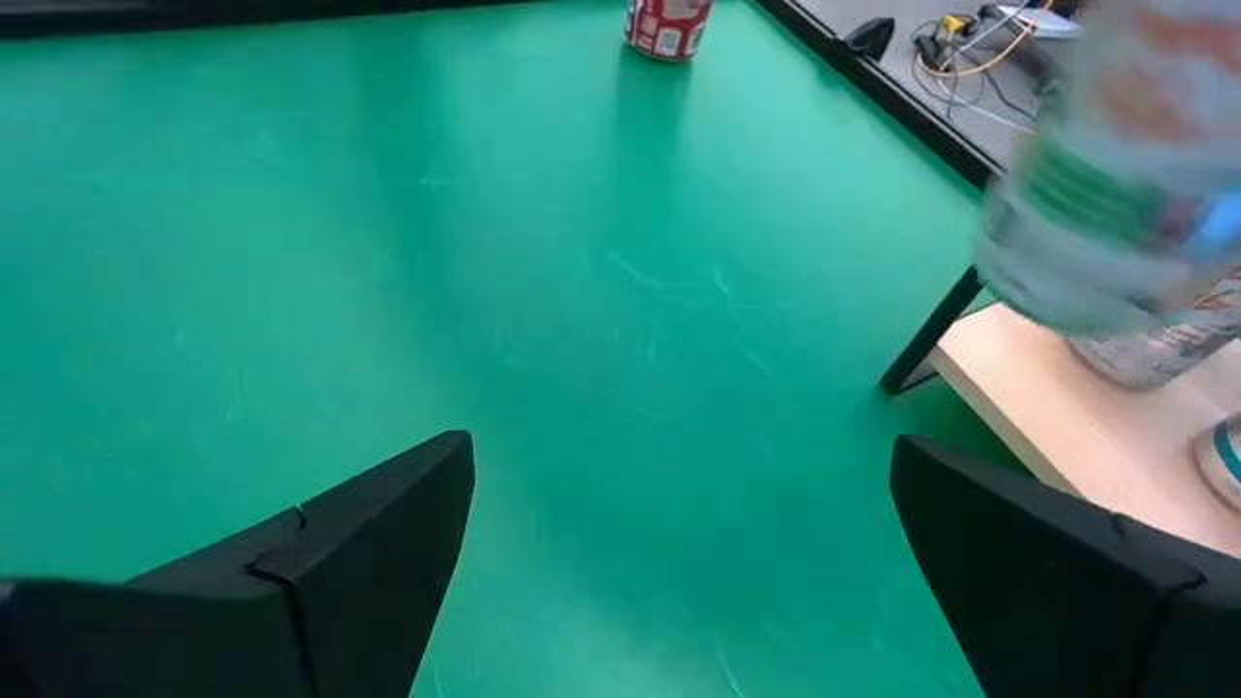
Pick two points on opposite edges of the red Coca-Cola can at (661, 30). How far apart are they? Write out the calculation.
Actual size ≈ 6.2 cm
Edge pixels: (627, 30), (702, 30)
Size in the image = 702 − 627 = 75 px
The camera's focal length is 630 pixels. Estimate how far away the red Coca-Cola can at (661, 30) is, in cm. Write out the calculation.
Depth = focal length × actual size ÷ size in the image = 630 × 6.2 ÷ 75 = 52.1 cm
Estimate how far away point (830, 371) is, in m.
0.35
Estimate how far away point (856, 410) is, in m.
0.34
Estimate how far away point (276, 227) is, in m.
0.34
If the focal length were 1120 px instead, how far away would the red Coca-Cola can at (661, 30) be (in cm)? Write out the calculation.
Depth = focal length × actual size ÷ size in the image = 1120 × 6.2 ÷ 75 = 92.6 cm
